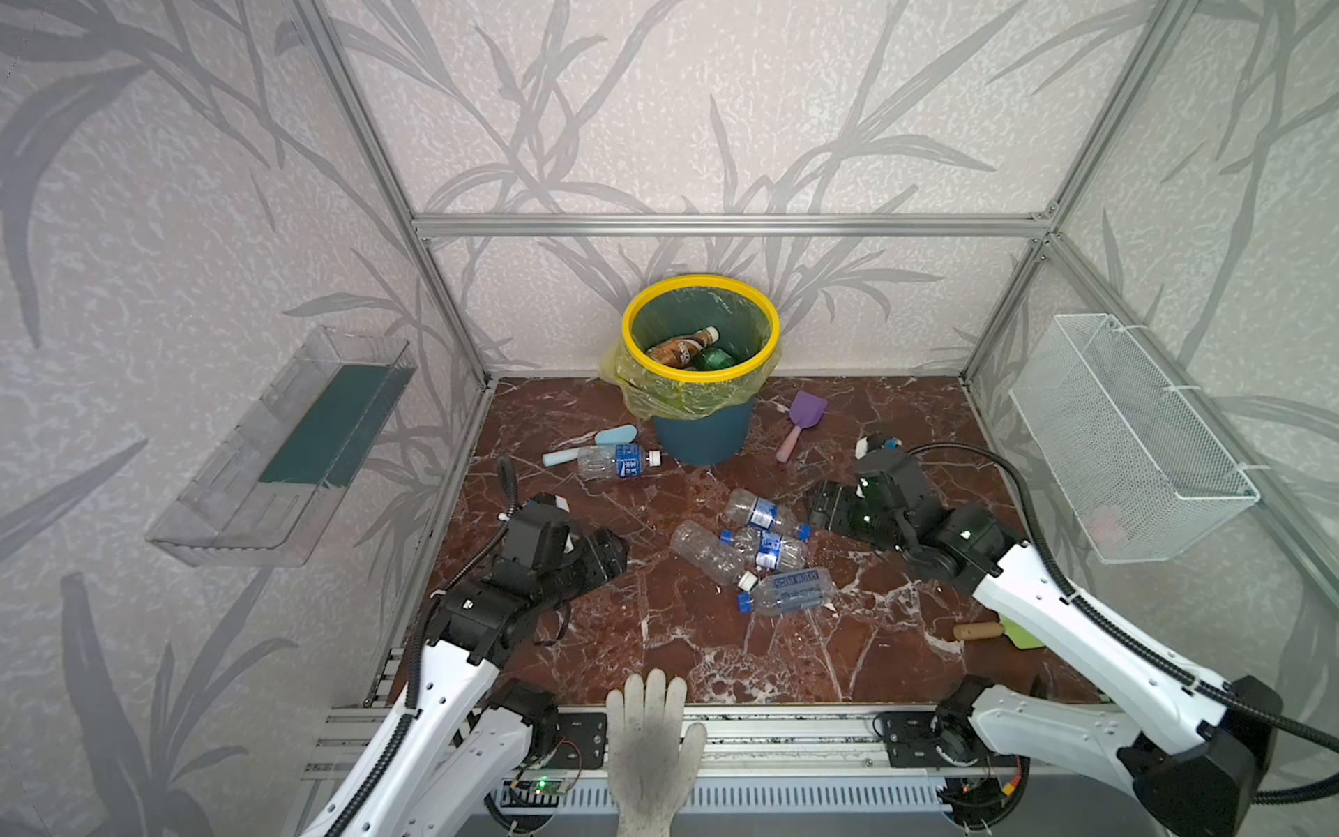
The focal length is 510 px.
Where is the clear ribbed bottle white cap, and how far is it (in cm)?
(723, 561), 87.7 cm
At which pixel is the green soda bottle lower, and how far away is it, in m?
(706, 359), 1.031 m
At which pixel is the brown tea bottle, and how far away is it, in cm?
(673, 353), 97.8 cm
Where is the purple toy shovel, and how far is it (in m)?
(807, 409), 1.167 m
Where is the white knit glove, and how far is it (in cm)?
(650, 755), 73.6 cm
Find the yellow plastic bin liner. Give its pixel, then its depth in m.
(658, 399), 0.881 m
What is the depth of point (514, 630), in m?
0.50
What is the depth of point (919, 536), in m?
0.55
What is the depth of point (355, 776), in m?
0.42
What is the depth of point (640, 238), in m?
1.02
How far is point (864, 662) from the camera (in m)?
0.83
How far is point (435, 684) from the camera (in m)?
0.46
